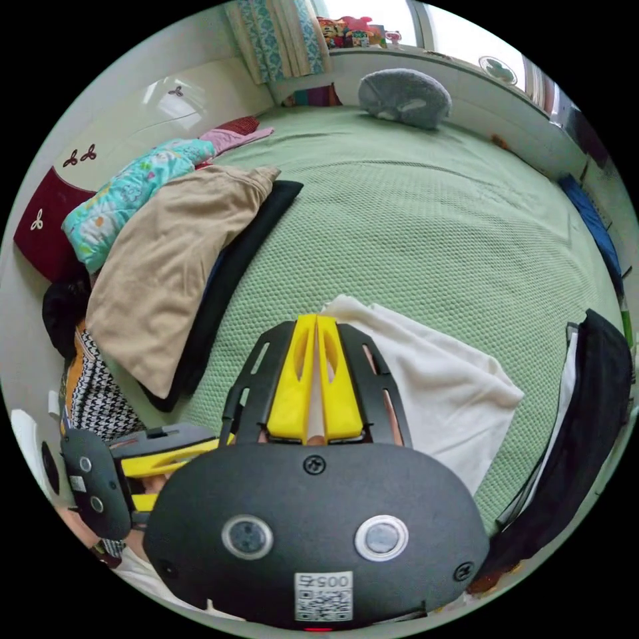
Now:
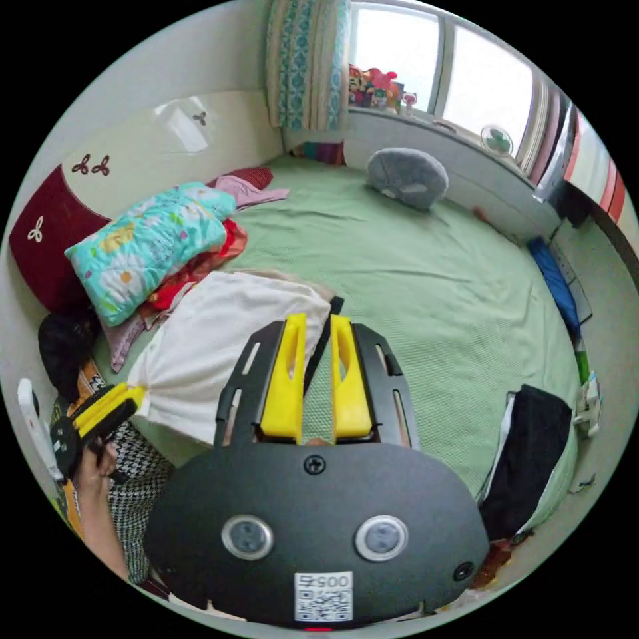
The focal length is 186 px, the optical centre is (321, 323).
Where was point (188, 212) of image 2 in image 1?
[157, 158]
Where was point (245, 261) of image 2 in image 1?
hidden
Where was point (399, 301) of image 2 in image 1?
[391, 186]
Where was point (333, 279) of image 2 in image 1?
[301, 175]
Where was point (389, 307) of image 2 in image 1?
[375, 190]
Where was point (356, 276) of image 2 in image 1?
[331, 169]
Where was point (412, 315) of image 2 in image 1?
[410, 199]
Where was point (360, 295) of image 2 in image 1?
[333, 183]
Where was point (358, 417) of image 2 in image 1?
moved
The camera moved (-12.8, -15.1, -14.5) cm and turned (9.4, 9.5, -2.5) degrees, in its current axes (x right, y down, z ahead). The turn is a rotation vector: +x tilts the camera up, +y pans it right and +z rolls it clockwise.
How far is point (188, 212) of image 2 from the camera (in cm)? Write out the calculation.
In image 1: (157, 158)
Lens distortion: too large to triangulate
Depth by eye ≈ 43.7 cm
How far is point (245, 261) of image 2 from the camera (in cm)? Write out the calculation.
In image 1: hidden, so can't triangulate
Depth by eye ≈ 58.7 cm
